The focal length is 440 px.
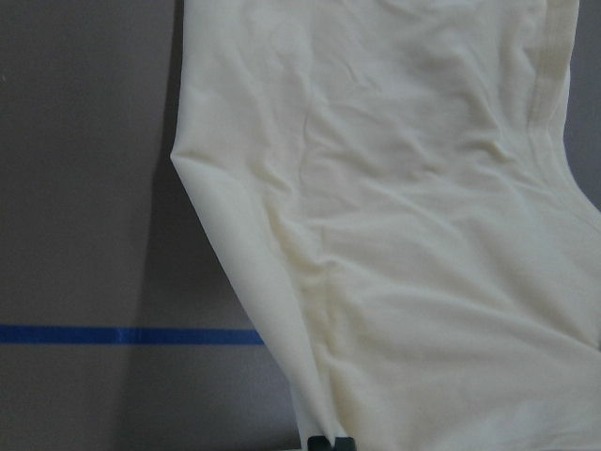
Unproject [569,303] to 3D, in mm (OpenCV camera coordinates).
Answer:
(213, 60, 346)

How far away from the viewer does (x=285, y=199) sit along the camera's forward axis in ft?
0.88

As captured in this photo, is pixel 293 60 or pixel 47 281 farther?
pixel 293 60

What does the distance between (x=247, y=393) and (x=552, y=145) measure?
0.31m

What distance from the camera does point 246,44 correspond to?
0.846 ft

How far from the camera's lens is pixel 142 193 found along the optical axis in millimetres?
251

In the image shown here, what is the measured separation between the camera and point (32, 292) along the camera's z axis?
0.776ft

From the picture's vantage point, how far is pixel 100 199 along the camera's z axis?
0.800ft

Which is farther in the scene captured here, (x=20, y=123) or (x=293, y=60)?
(x=293, y=60)

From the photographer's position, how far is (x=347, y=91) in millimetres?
292

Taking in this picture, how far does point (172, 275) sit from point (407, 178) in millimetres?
175

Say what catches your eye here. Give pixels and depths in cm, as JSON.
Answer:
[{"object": "fabric", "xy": [405, 188], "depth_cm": 31.4}]

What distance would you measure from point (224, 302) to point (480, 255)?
0.19 meters

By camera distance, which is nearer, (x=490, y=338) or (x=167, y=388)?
(x=167, y=388)

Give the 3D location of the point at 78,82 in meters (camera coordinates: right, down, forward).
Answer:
(-0.119, -0.078, 0.233)

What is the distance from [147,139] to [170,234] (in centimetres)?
5.6

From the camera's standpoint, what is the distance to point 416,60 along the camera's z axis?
309mm

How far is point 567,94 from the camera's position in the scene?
1.197 ft
